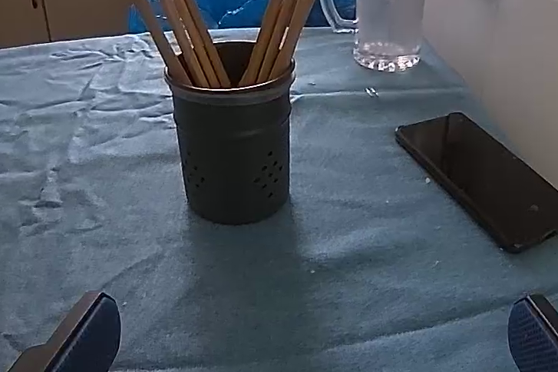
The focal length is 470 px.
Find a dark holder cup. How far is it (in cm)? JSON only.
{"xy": [230, 132], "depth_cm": 27.0}
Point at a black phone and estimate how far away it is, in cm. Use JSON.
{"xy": [512, 202], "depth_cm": 32.1}
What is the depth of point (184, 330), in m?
0.236
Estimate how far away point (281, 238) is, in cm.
30.0
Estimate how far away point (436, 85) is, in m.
0.493
